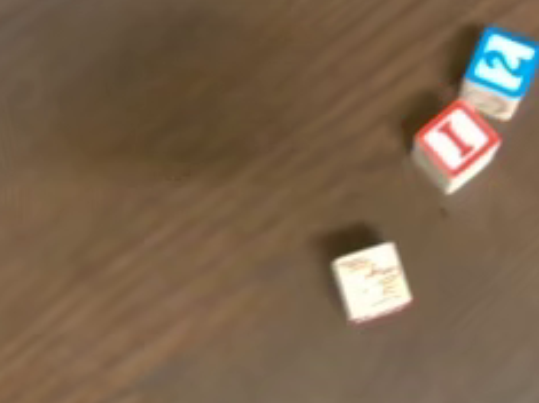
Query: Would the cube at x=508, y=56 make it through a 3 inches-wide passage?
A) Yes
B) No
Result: A
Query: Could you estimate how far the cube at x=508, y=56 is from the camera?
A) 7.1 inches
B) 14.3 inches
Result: B
